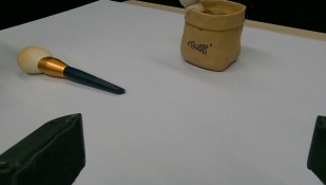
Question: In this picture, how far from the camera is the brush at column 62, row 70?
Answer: Around 0.324 meters.

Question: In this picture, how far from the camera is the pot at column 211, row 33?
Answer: Around 0.287 meters.

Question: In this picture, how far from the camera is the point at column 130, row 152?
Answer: Around 0.213 meters.

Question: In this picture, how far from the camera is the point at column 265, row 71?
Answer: Around 0.304 meters.

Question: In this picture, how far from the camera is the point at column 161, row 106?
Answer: Around 0.265 meters.

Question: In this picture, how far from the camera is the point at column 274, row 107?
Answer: Around 0.244 meters.

